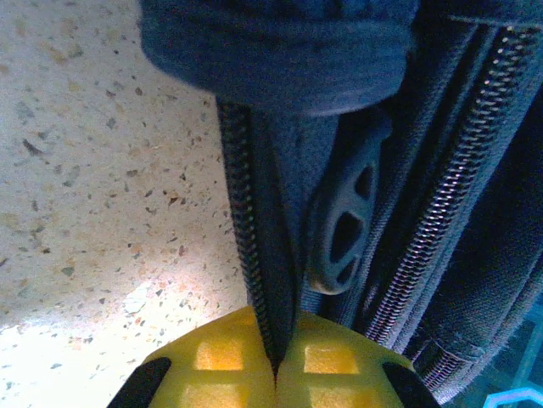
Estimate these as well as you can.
Query: Which of these two is further from the camera: the surface at (474,308), the surface at (435,62)?
Result: surface at (474,308)
Query: Who's farther from the camera here, the surface at (226,277) or the surface at (397,143)?
Result: surface at (226,277)
Query: Seen from the camera, which is farther off, the surface at (478,269) or the surface at (207,394)?
Result: surface at (478,269)
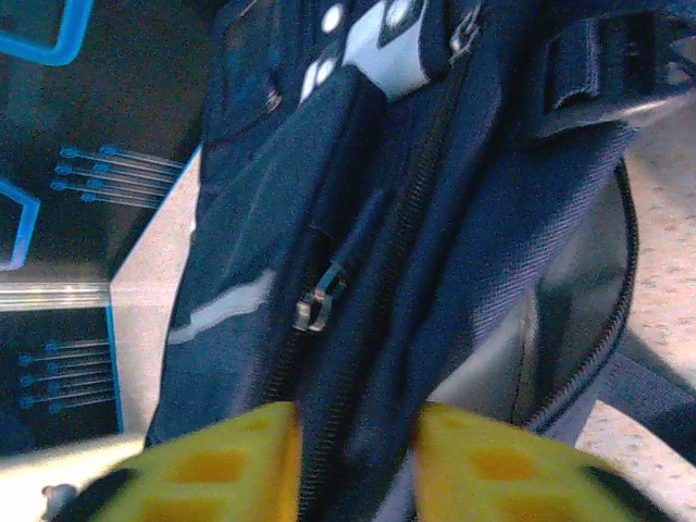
Query: Which of these two is further from the camera: the surface at (290,371), the surface at (113,35)?
Result: surface at (113,35)
Query: Who's farther from the camera here, the surface at (346,468) or the surface at (632,442)?
Result: surface at (632,442)
Query: Seen from the camera, which is farther off, the surface at (371,238) or the surface at (91,218)?
Result: surface at (91,218)
